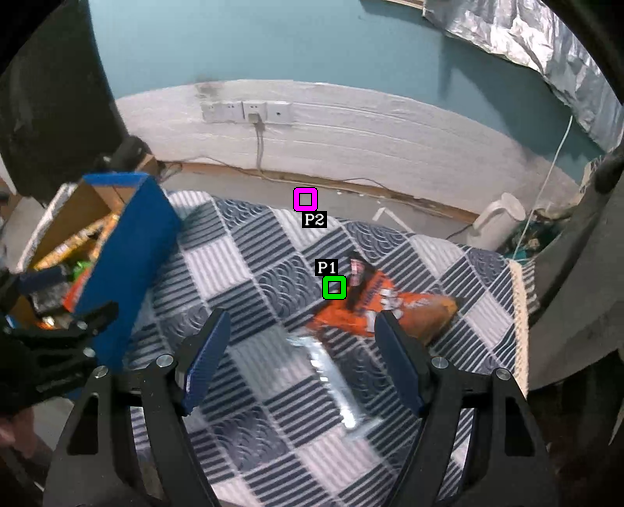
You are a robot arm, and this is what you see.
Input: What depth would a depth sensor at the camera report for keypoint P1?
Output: 32 centimetres
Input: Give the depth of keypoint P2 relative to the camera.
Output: 89 centimetres
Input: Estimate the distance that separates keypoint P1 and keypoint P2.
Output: 62 centimetres
